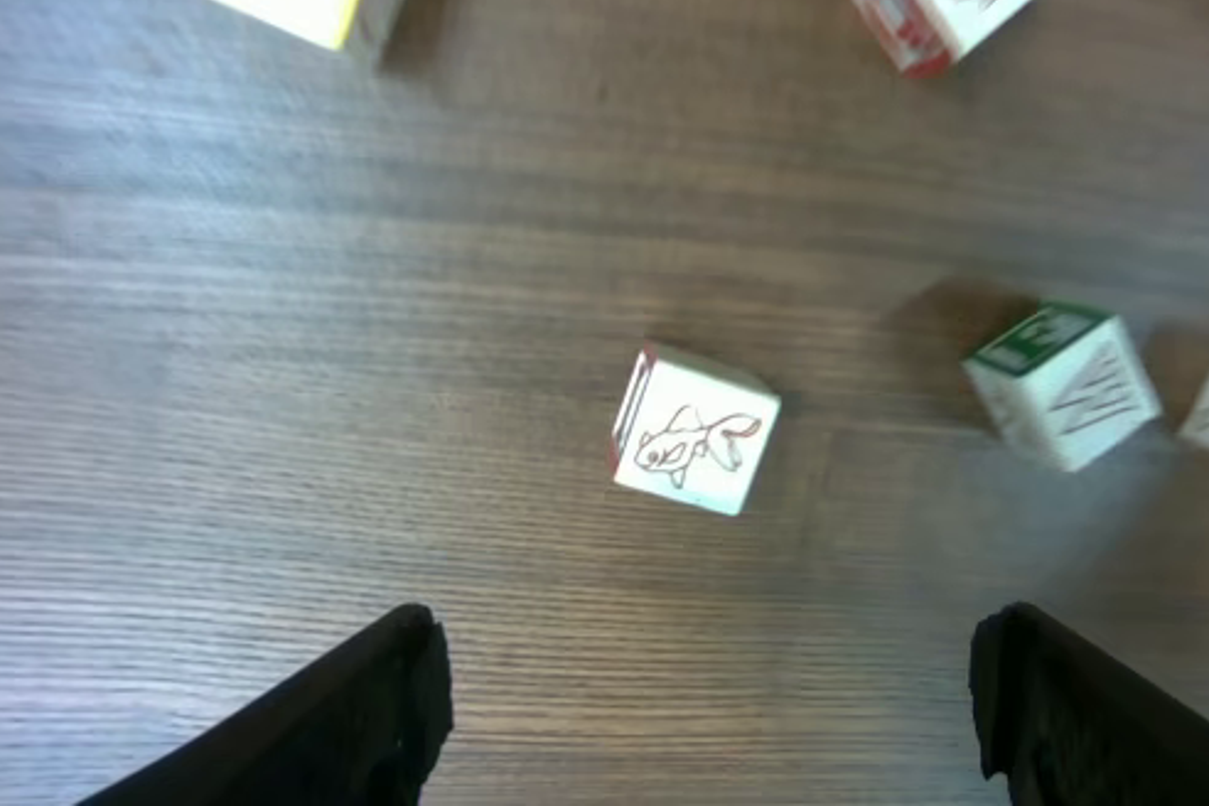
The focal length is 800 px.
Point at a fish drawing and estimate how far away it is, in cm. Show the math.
Position in the image: (691, 438)
Edge pixels: (639, 440), (741, 455)
Apparent span = √((741 - 639)² + (455 - 440)²) = 103 px
Physical span ≈ 2.3 cm
Depth = focal length × physical span / apparent span = 800 × 2.3 / 103 = 17.9 cm
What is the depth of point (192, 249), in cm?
17.9
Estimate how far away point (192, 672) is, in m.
0.197
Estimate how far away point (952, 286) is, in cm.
21.5
